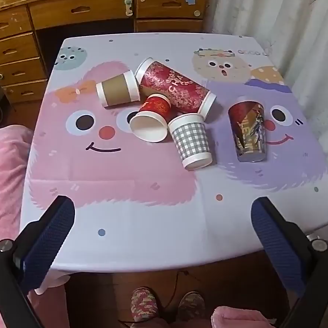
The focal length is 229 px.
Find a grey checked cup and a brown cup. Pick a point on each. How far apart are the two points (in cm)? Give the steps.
Grey checked cup: at (191, 139), depth ≈ 40.1 cm
Brown cup: at (118, 89), depth ≈ 47.2 cm
Difference across the image ≈ 17.7 cm
Depth difference = 47.2 - 40.1 = 7.1 cm
Distance = √(difference across the image² + depth difference²) = √(17.7² + 7.1²) = 19.1 cm
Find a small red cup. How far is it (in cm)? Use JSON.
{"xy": [152, 118], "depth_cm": 42.2}
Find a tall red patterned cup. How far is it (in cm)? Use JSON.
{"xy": [175, 87], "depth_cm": 46.5}
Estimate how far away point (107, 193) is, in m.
0.391
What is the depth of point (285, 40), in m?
0.606
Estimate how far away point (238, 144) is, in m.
0.429
